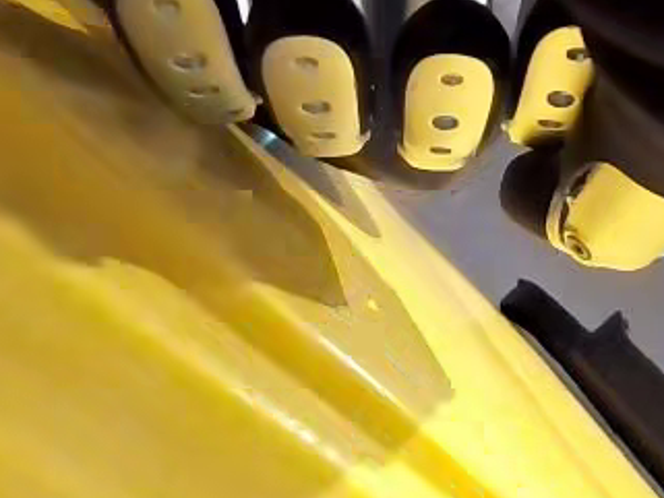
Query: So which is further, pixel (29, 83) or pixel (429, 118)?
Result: It's pixel (429, 118).
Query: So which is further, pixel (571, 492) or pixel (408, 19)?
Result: It's pixel (408, 19).
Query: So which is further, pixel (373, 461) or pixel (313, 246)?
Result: It's pixel (313, 246).
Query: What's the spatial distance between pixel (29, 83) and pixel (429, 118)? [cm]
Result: About 9.1 centimetres.
